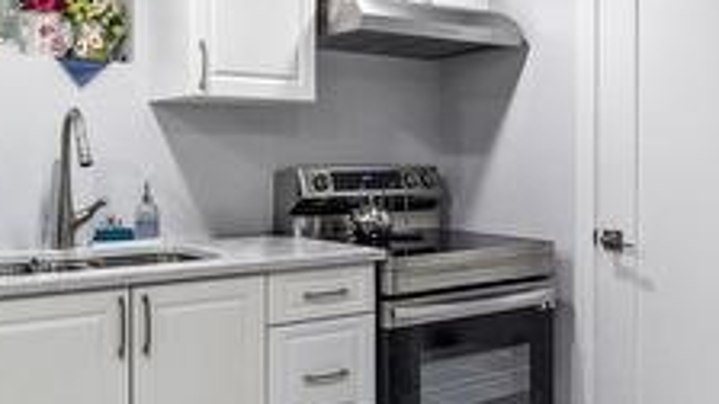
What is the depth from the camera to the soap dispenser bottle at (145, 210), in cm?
276.8
